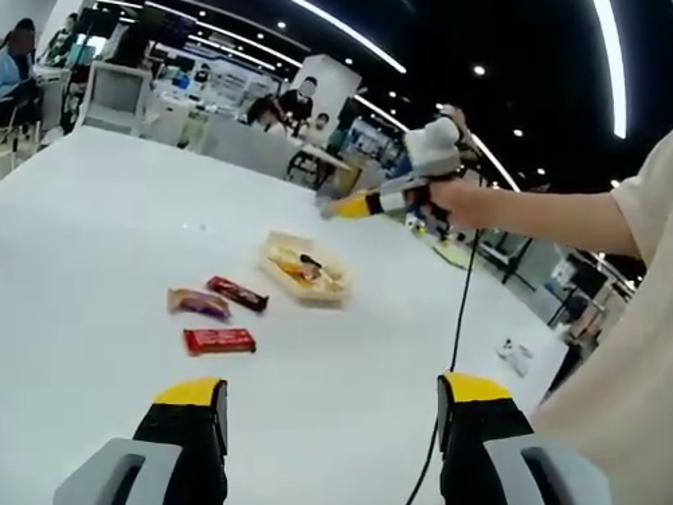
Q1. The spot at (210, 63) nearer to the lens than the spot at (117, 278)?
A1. no

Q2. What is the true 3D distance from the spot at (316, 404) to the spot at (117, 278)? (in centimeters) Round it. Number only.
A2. 30

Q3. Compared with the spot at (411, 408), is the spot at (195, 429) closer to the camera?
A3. yes

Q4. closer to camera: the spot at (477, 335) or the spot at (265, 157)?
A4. spot at (477, 335)

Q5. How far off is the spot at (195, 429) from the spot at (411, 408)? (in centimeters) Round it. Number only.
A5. 38

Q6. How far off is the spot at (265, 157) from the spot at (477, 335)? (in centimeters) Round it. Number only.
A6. 114

